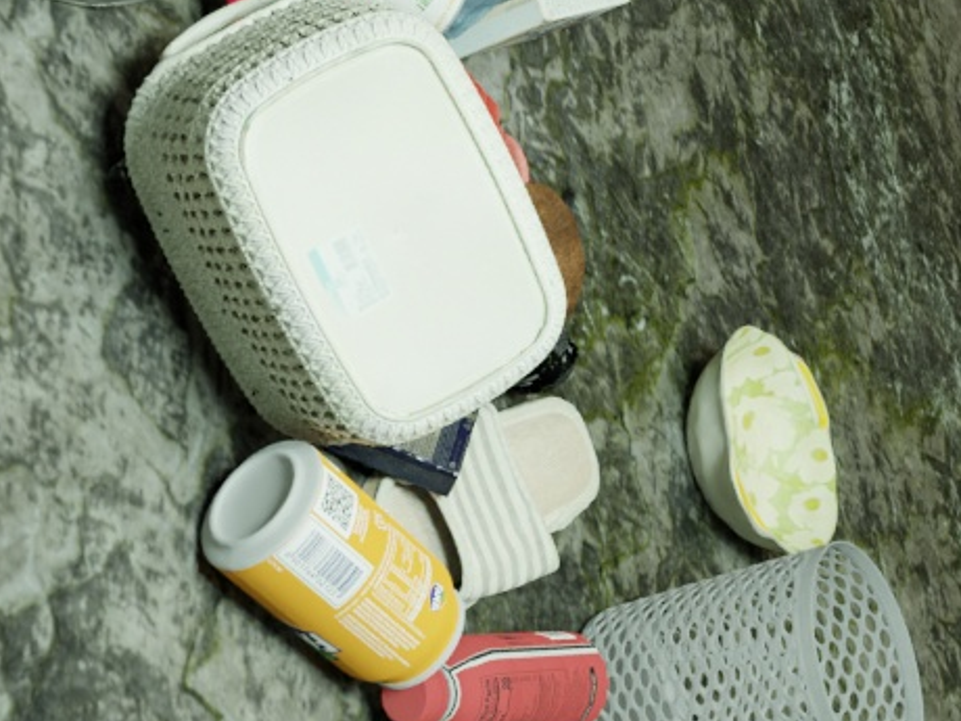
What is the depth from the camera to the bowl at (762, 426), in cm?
152.2
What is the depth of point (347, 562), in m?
0.978
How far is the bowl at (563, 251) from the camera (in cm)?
134.8
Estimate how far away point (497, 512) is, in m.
1.175
